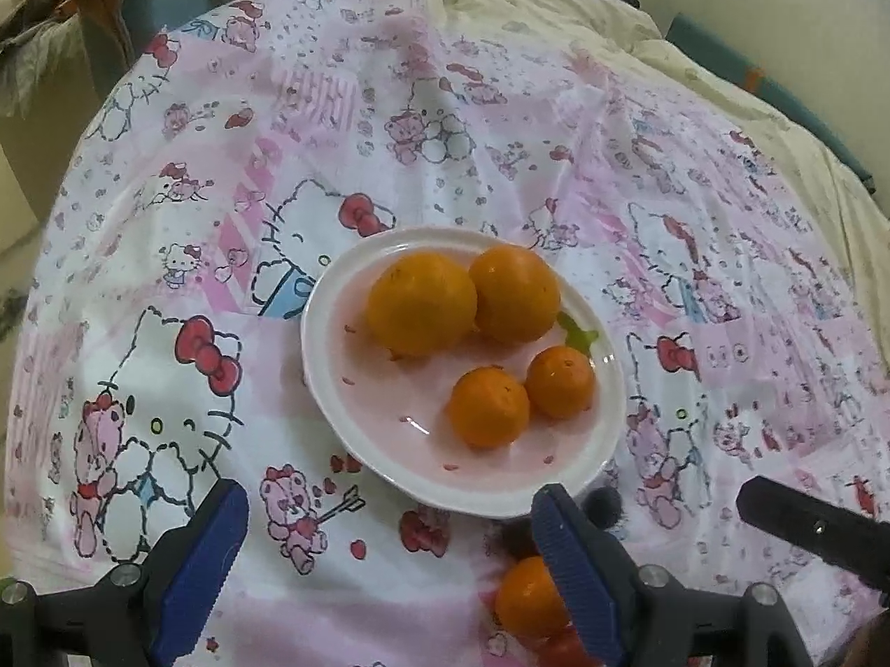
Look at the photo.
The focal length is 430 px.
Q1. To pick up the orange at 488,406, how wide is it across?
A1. 4.4 cm.

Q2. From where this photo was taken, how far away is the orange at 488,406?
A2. 21.6 cm.

